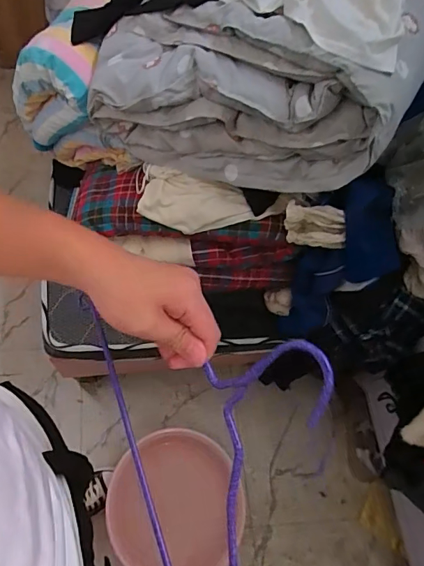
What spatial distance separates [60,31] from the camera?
0.88 m

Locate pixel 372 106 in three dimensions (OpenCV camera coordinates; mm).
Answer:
(249, -278, 671)

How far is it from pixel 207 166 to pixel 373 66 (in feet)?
1.15

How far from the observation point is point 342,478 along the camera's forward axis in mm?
1365

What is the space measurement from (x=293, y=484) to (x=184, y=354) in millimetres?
1130

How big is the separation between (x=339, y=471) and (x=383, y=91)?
1111 millimetres

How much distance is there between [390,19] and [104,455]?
126.9cm

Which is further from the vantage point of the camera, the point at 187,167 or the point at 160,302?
the point at 187,167

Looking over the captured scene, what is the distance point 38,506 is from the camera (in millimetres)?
341

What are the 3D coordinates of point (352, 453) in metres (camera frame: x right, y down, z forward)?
(0.417, 0.505, 1.389)

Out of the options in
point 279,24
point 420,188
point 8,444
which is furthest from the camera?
point 420,188

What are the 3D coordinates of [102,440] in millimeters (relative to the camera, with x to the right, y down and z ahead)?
(-334, 469, 1329)

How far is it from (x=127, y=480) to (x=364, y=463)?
2.274 ft

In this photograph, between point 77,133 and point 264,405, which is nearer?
point 77,133

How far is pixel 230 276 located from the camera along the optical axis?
1.00 m

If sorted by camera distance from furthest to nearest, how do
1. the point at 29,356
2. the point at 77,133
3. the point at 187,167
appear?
the point at 29,356
the point at 77,133
the point at 187,167

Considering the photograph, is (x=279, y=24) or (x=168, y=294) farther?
(x=279, y=24)

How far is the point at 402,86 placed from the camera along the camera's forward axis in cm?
70.8

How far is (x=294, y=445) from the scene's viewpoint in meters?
1.38

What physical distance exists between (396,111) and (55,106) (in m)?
0.72

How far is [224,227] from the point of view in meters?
0.91

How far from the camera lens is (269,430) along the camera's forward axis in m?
1.40

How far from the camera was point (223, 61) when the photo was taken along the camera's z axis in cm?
72.7
